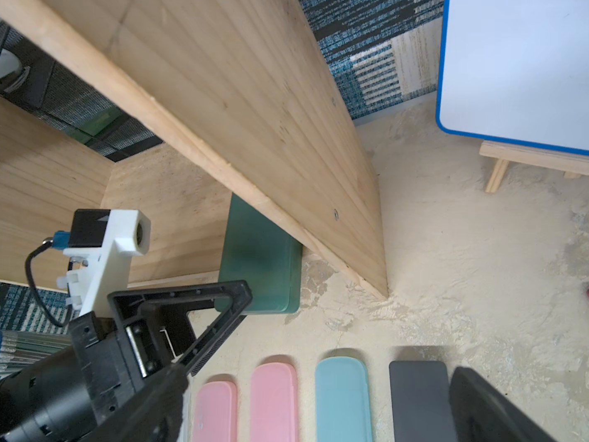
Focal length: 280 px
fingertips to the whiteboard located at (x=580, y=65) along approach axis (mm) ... 230
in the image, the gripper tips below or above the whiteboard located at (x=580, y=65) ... below
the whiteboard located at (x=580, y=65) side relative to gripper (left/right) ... right
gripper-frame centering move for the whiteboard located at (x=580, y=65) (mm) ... 239 to the right, 97 up
